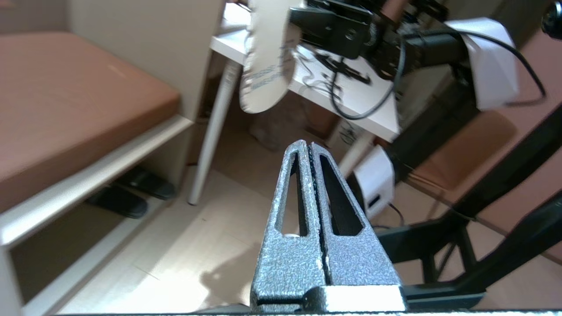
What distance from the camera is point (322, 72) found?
913 millimetres

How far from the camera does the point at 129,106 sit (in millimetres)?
772

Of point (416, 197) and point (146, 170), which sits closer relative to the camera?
point (146, 170)

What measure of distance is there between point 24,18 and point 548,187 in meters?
2.689

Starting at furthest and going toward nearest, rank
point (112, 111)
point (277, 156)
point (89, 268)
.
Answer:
point (277, 156) → point (89, 268) → point (112, 111)

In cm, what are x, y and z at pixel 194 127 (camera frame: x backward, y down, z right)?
(-103.6, -12.5, -31.2)

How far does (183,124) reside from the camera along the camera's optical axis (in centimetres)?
96.3

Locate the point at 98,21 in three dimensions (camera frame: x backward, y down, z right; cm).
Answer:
(-91.8, -45.7, -59.1)

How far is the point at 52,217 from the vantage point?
57.3cm

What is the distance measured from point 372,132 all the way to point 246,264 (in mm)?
726

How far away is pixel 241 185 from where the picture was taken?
1.480 m

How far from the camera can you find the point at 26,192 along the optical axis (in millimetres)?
550

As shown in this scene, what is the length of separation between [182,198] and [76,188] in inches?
25.49

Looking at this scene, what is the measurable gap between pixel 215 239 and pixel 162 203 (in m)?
0.258

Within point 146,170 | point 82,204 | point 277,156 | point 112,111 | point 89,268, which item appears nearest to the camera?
point 112,111

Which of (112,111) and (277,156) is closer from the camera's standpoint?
(112,111)

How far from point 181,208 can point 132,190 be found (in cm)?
21.0

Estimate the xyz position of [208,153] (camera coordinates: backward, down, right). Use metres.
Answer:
(-1.093, -0.034, -0.275)

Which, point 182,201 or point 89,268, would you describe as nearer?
point 89,268

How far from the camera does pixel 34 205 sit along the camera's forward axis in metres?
0.565

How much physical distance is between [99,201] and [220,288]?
1.741 ft

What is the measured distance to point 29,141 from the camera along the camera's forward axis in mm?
561

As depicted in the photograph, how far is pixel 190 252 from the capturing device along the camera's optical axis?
1.097 meters
